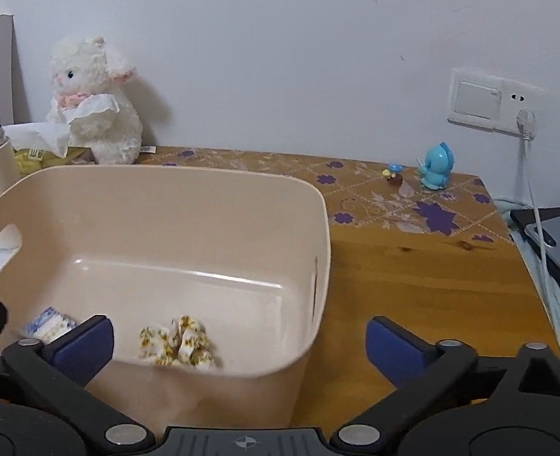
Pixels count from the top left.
1. If you stretched a string from the point at (339, 247) straight to the point at (101, 102), how long would it be?
0.40m
2. Say the depth of the point at (367, 85).
0.59m
3. Report the depth value at the point at (182, 315).
0.36m
4. How far back from the lens is the point at (101, 102)?
0.53m
5. Checking: how far is the point at (409, 14) from my camera right now?
0.51m
